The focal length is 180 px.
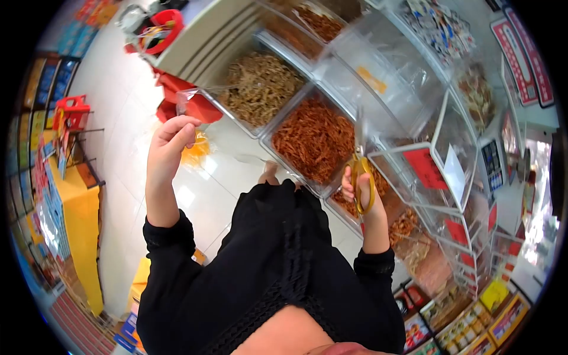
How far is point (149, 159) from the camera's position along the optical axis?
20.4 centimetres

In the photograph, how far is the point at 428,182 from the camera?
420mm

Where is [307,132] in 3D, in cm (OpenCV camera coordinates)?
(7.3, -14.0, 60.3)

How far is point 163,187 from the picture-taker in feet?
0.764

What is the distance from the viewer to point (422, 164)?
40.0cm

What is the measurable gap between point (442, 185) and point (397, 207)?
0.396 meters

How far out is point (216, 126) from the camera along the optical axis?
1155mm

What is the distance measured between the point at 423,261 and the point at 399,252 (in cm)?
27.3

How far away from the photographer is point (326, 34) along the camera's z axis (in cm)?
50.8

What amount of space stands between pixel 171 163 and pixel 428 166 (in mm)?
562

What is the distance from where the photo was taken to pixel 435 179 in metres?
0.387

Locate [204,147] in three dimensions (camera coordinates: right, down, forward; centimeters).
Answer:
(-60.9, -20.1, 125.8)

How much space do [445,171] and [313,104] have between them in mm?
503

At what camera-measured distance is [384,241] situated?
1.098ft

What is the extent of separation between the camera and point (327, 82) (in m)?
0.549

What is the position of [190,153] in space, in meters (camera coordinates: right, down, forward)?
(-0.666, -0.147, 1.157)

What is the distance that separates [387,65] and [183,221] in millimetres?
799
